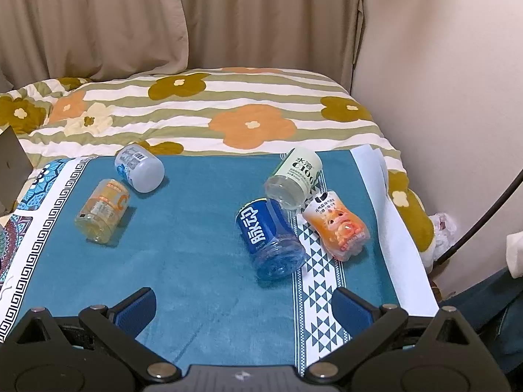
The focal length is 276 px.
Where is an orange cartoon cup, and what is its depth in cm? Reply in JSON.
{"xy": [339, 225], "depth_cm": 32.3}
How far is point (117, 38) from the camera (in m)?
1.106
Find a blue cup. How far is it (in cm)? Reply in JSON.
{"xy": [269, 238], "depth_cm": 30.2}
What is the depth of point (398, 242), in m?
0.307
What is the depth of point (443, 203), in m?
0.724
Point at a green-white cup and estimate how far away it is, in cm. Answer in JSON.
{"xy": [296, 178], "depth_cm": 36.7}
